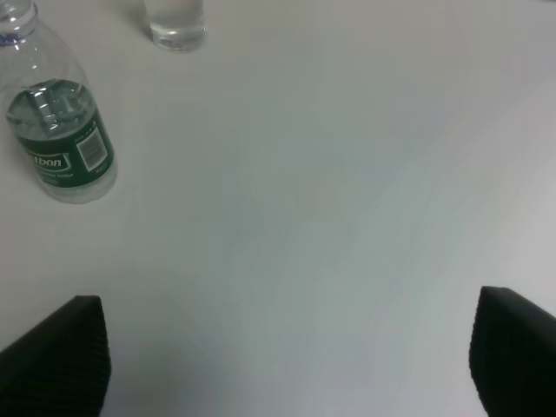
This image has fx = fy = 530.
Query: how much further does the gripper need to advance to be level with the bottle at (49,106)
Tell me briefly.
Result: Roughly 9.3 inches ahead of the tips.
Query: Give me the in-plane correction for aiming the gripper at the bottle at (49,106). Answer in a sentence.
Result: It needs 5.5 inches left and 0.2 inches up.
